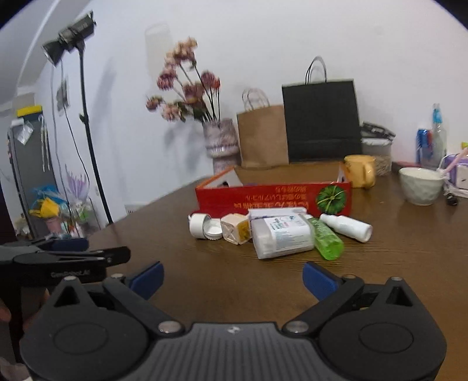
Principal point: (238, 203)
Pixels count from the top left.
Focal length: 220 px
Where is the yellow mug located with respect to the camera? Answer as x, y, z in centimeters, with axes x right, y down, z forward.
(33.9, -11.2, 51.0)
